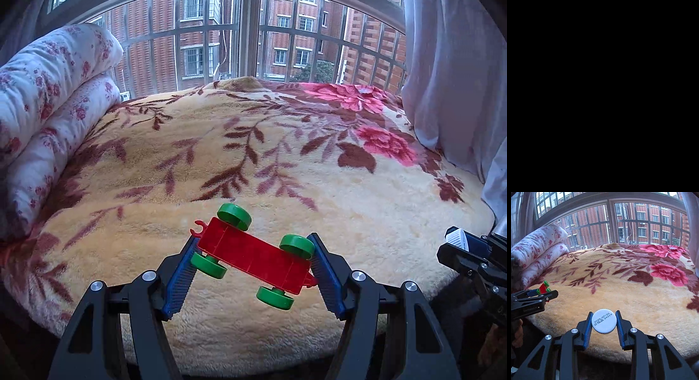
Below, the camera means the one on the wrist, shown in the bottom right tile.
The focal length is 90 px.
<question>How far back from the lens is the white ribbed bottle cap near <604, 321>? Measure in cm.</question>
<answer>9.8 centimetres</answer>
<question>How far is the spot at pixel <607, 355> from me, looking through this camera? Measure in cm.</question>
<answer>13.6 centimetres</answer>
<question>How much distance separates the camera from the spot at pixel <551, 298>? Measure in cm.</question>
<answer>16.5 centimetres</answer>
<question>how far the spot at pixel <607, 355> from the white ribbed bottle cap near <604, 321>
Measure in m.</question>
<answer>0.105 metres</answer>
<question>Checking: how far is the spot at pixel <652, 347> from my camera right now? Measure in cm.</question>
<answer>5.8 centimetres</answer>
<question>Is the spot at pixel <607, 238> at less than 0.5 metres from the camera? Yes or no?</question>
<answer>no</answer>
